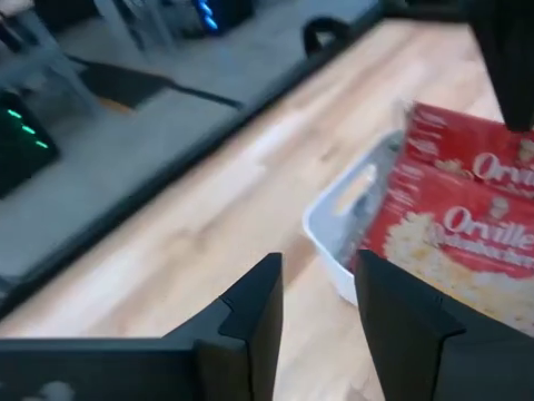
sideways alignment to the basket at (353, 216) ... right by 49 millimetres
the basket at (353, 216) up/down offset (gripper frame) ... down by 61 millimetres
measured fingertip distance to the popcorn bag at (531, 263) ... 196 millimetres
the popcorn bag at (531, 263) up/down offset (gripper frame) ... down by 61 millimetres
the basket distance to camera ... 310 millimetres
